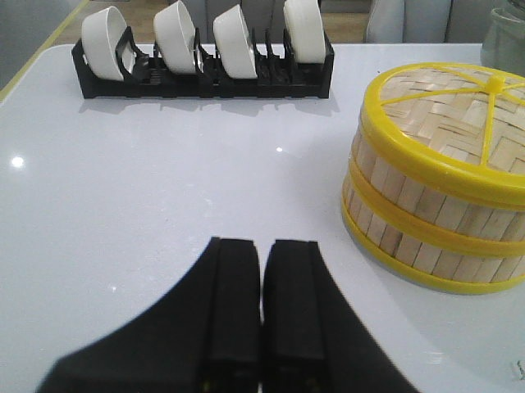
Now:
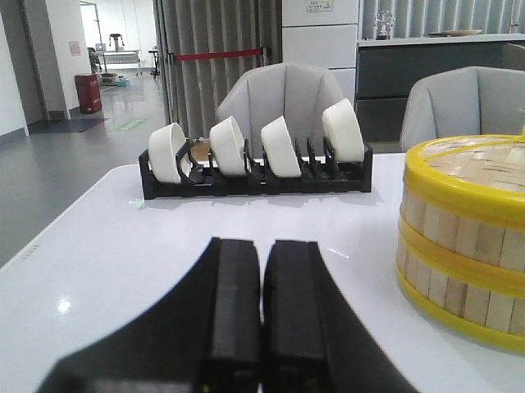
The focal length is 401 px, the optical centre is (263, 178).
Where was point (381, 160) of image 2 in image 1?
[342, 53]
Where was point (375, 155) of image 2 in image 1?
[337, 46]
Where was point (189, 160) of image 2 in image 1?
[131, 49]
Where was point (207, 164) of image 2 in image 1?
[152, 54]
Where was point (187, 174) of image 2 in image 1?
[130, 70]
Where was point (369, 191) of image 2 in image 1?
[326, 97]
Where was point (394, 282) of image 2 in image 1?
[339, 211]
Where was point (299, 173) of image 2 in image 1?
[254, 76]
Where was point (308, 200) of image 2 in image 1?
[263, 106]
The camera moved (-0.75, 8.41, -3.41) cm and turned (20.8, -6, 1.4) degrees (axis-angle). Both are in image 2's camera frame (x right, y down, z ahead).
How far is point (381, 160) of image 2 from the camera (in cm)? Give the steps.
Match in image 1: (342, 53)
Lens distortion: small
With the camera's turn undone = (342, 53) rotated by (-20.8, 6, -1.4) degrees = (381, 199)
Disparity in y = 199 − 160 = 39 px
Pixels from centre = 199 − 178 = 21 px
Depth = (focal length × move down − pixels from centre × move ahead) ÷ disparity = (401 × 8.41 − 21 × (-3.41)) ÷ 39 = (3372.41 − (-71.61)) ÷ 39 = 3444.02 ÷ 39 = 88.3 cm
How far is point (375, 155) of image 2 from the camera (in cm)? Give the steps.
Match in image 1: (337, 46)
Lens distortion: small
With the camera's turn undone = (337, 46) rotated by (-20.8, 6, -1.4) degrees = (375, 193)
Disparity in y = 193 − 155 = 38 px
Pixels from centre = 193 − 178 = 15 px
Depth = (focal length × move down − pixels from centre × move ahead) ÷ disparity = (401 × 8.41 − 15 × (-3.41)) ÷ 38 = (3372.41 − (-51.15)) ÷ 38 = 3423.56 ÷ 38 = 90.1 cm
